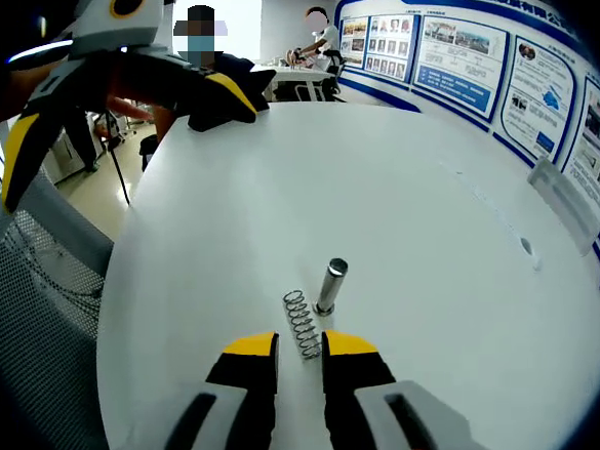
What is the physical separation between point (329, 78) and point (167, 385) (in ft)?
8.27

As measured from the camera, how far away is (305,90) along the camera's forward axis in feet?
6.38

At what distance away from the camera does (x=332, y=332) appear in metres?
0.10

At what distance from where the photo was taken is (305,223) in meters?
0.22

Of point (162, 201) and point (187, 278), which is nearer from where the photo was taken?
point (187, 278)

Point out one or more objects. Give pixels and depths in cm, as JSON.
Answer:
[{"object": "spring", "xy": [302, 324], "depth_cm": 14.6}, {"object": "pin", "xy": [328, 285], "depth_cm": 12.5}]

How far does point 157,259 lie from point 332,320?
17.2cm

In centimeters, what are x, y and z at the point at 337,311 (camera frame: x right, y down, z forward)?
(3.0, 6.7, 15.8)

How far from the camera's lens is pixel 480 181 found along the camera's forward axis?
1.157 feet

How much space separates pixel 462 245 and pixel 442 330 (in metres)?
0.12

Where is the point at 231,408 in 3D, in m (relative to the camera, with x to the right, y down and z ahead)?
(-0.020, 0.052, 0.043)

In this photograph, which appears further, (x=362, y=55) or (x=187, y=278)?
(x=362, y=55)

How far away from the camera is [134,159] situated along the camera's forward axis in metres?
2.00

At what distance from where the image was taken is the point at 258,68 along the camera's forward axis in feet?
7.72

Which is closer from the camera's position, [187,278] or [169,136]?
[187,278]

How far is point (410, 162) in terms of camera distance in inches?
14.05

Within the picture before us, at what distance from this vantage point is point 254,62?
323.2 cm

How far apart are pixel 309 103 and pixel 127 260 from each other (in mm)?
654
